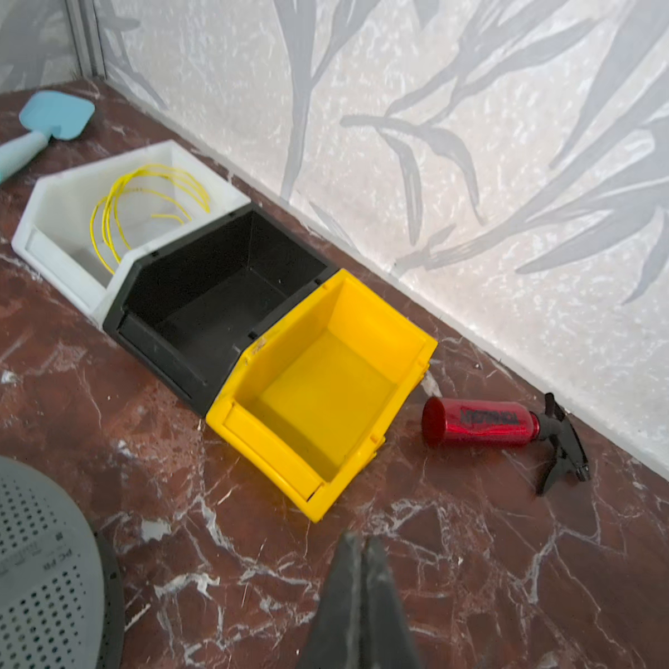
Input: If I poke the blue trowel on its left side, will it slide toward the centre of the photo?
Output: Yes.
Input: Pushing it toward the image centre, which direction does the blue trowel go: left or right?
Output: Right.
